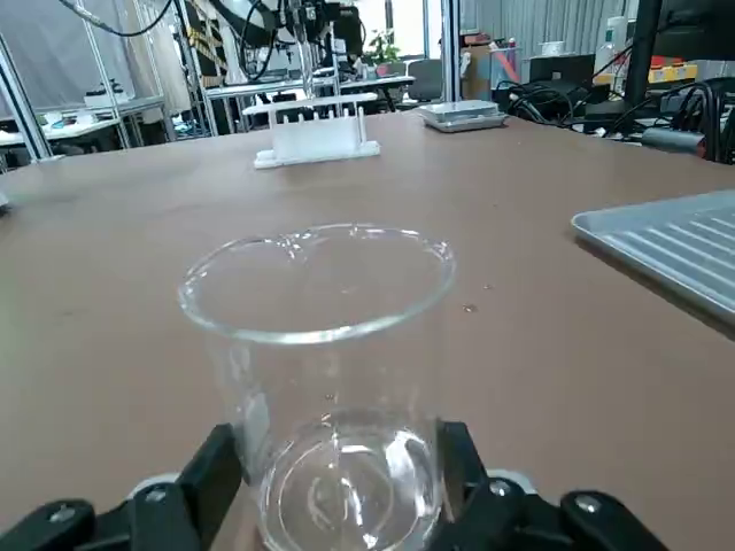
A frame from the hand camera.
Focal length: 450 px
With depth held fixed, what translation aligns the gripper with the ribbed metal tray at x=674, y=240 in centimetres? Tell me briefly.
Roughly 24.3 cm right and 6.1 cm up.

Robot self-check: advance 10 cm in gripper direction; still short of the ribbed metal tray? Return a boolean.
True

